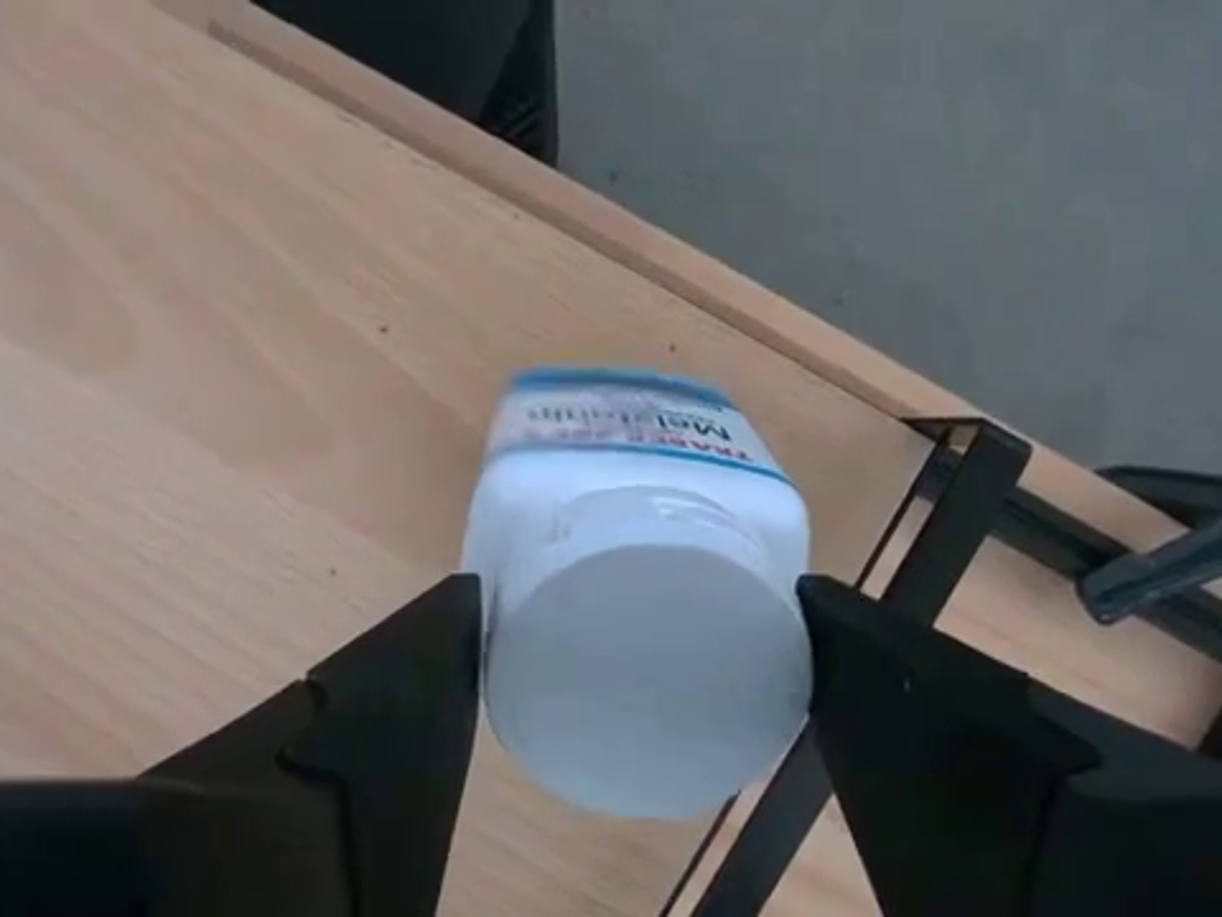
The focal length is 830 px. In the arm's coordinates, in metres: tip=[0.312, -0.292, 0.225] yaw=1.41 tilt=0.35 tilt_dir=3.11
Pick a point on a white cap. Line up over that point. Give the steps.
White cap: at (645, 645)
Where the gripper would land: (646, 603)
Gap right in the picture ~ -0.001 m
Gap up in the picture ~ -0.001 m
Picture right, in the arm's axes = (cos(yaw), sin(yaw)) = (cos(1.41), sin(1.41)) = (0.160, 0.987)
Picture up, in the arm's axes = (-sin(yaw), cos(yaw)) = (-0.987, 0.160)
Move = gap right * picture right + gap up * picture up = -0.001 * (0.160, 0.987) + (-0.001) * (-0.987, 0.160) = (0.001, -0.001) m
New position = tip + move = (0.312, -0.292) + (0.001, -0.001) = (0.313, -0.293) m
Distance to move = sqrt(0.001**2 + (-0.001)**2) = 0.001 m
Already lined up (within 0.02 m)? 0.001 < 0.02, so yes
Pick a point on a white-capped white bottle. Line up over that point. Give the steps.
White-capped white bottle: at (635, 548)
Where the gripper would land: (646, 603)
Gap right in the picture ~ -0.002 m
Gap up in the picture ~ 0.010 m
Picture right, in the arm's axes = (cos(yaw), sin(yaw)) = (cos(1.41), sin(1.41)) = (0.160, 0.987)
Picture up, in the arm's axes = (-sin(yaw), cos(yaw)) = (-0.987, 0.160)
Move = gap right * picture right + gap up * picture up = -0.002 * (0.160, 0.987) + 0.010 * (-0.987, 0.160) = (-0.010, 0.000) m
New position = tip + move = (0.312, -0.292) + (-0.010, 0.000) = (0.302, -0.292) m
Distance to move = sqrt((-0.010)**2 + 0.000**2) = 0.010 m
Already lined up (within 0.02 m)? 0.010 < 0.02, so yes
